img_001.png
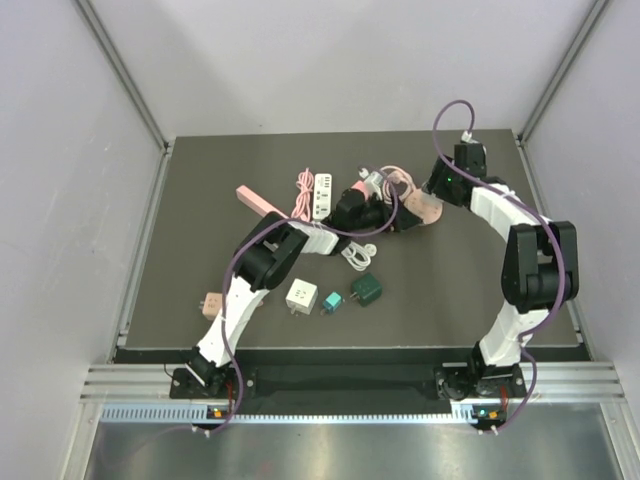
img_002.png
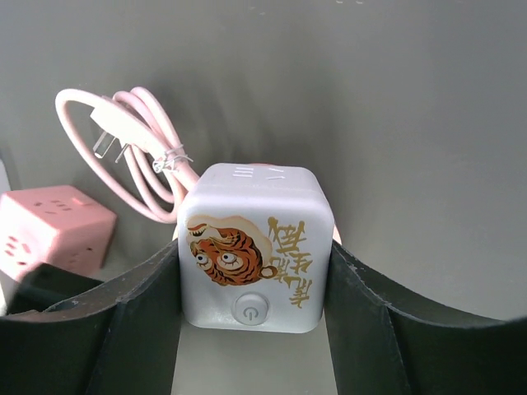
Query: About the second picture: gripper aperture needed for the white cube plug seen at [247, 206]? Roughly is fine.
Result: approx. 5 cm
